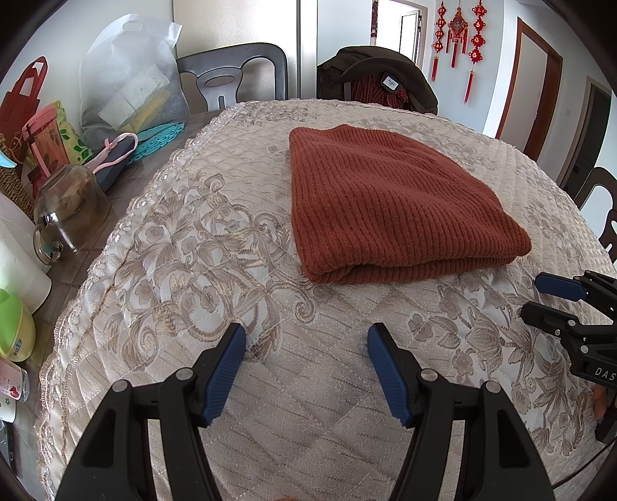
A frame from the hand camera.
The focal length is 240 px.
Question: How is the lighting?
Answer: Bright and fairly even

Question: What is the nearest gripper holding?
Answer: Nothing

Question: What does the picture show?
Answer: A folded rust-red ribbed knit lies on a table with a beige floral quilted cloth, with black and blue gripper jaws in the foreground.

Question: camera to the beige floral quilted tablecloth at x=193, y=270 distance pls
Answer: About 15cm

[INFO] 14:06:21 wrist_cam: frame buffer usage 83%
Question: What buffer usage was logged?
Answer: The logged frame buffer usage was 83%.

